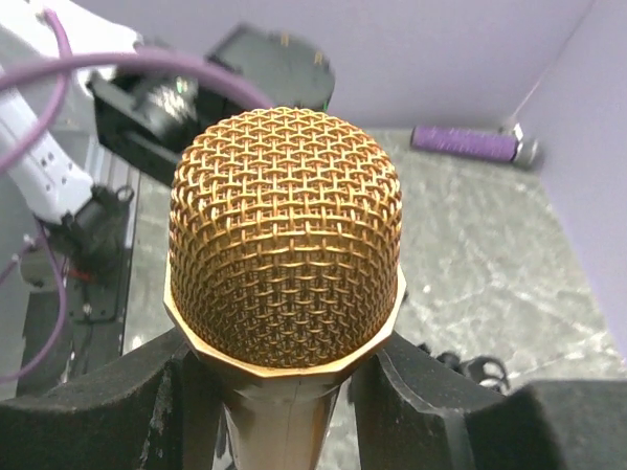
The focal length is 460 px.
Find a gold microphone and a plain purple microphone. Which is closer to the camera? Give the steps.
Gold microphone: pixel (285, 287), depth: about 7.7 cm
Plain purple microphone: pixel (483, 146), depth: about 81.3 cm
Compare the depths: 7.7 < 81.3
Closer to the camera: gold microphone
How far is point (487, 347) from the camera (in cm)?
65.0
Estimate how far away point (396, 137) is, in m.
0.85
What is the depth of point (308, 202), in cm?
7.6
